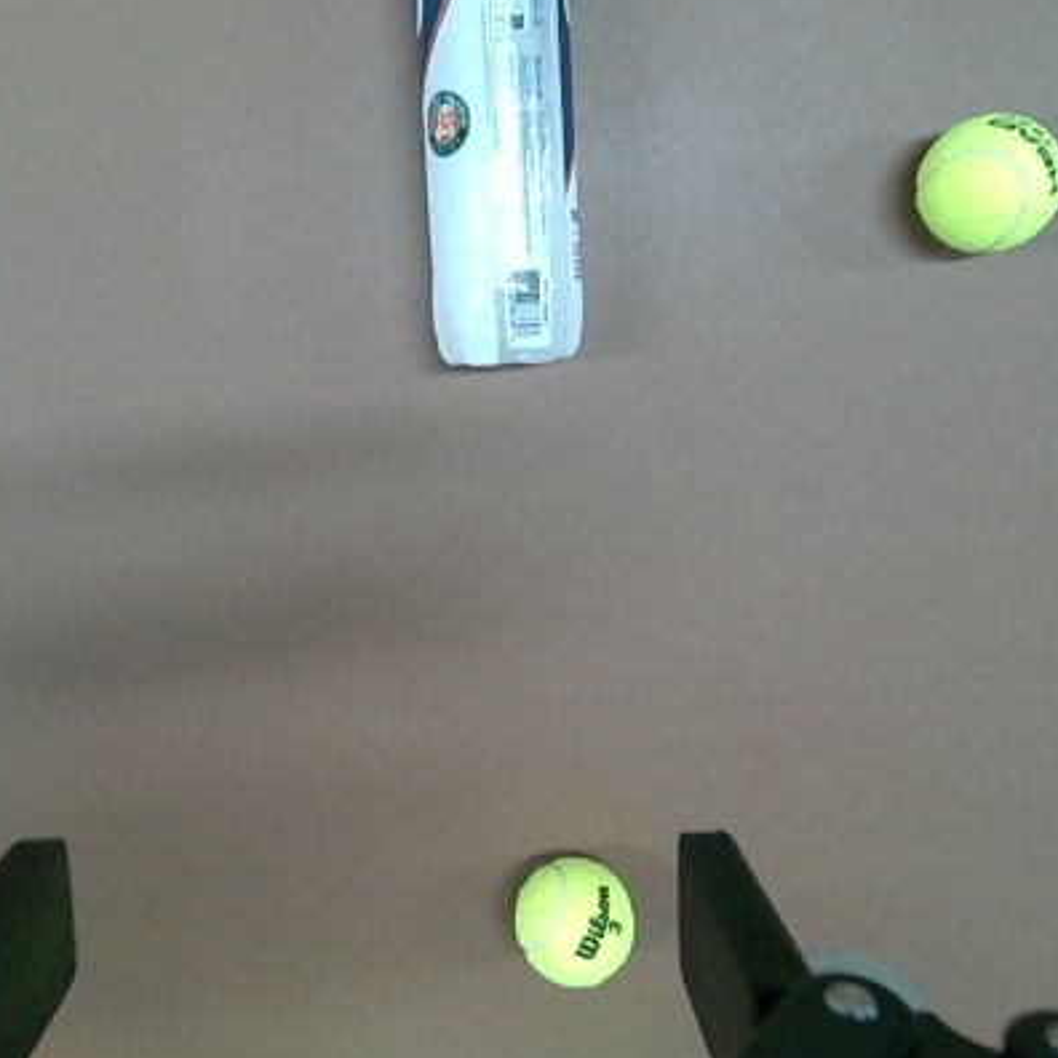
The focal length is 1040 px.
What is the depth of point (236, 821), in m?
0.620
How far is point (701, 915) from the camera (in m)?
0.134
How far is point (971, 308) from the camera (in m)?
0.557
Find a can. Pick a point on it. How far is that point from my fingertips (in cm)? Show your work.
Where the fingertips would meet: at (376, 851), depth ≈ 16.4 cm
Can: at (498, 129), depth ≈ 47.0 cm
Forward = object depth - fingertip depth = 47.0 - 16.4 = 30.6 cm
Right of the fingertips ≈ 3.5 cm
Down from the fingertips ≈ -21.7 cm
Total distance = sqrt(forward^2 + right^2 + down^2) = sqrt(30.6^2 + 3.5^2 + (-21.7)^2) = 37.7 cm
